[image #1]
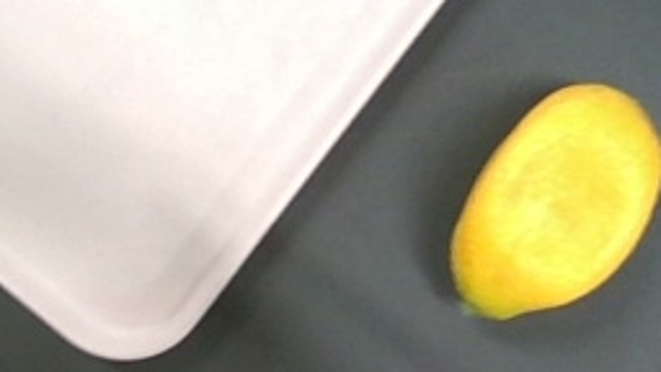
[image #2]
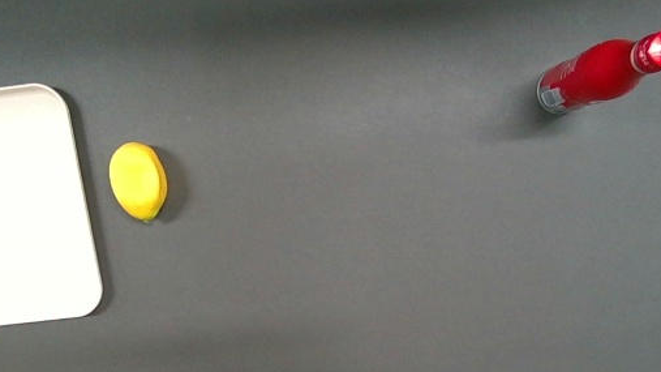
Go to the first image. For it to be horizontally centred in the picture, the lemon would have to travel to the left.
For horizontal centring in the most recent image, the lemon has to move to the right.
